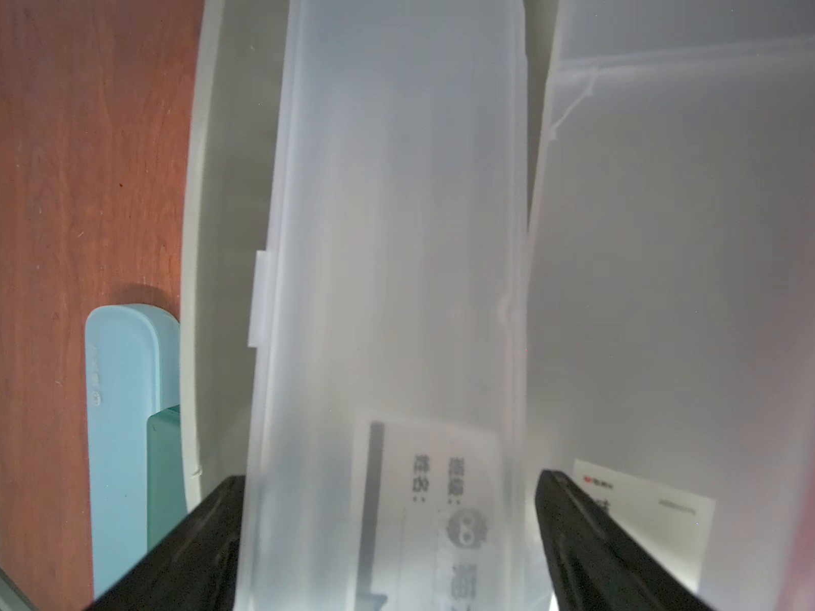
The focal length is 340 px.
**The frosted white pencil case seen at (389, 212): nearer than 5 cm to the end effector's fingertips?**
No

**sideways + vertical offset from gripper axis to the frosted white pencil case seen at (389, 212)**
Left 0.4 cm, up 6.6 cm

